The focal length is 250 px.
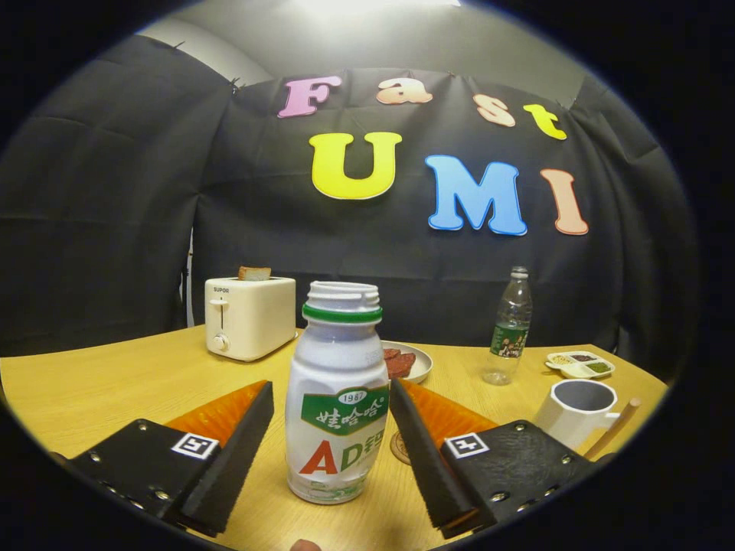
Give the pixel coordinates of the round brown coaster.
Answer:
[400, 446]

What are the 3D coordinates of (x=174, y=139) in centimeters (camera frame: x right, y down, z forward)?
(-68.8, -60.3, 58.3)

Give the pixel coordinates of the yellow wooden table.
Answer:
(100,383)

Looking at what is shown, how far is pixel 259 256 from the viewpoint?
75.0cm

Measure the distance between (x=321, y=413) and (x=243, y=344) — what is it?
0.295 m

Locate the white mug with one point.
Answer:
(576,409)

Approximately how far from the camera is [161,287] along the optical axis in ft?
2.138

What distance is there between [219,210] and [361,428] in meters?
0.921

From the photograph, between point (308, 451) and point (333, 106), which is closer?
point (308, 451)

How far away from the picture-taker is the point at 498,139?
2.324 ft

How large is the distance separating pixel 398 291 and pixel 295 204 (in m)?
0.443

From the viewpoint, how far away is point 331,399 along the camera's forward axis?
0.319 ft

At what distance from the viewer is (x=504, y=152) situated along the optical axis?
704mm

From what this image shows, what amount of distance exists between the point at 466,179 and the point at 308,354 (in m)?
0.813

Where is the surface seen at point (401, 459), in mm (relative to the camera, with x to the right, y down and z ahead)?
(33, 164, 145)

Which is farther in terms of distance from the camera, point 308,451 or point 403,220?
point 403,220

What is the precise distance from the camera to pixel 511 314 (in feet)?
1.006

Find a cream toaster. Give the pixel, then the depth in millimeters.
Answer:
(249, 314), 341 millimeters

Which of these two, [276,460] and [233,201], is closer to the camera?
[276,460]

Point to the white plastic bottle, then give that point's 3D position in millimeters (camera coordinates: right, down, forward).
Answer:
(338,397), at (-11, 61, 98)

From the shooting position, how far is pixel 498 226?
2.315ft

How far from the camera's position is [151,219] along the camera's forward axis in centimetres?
58.4
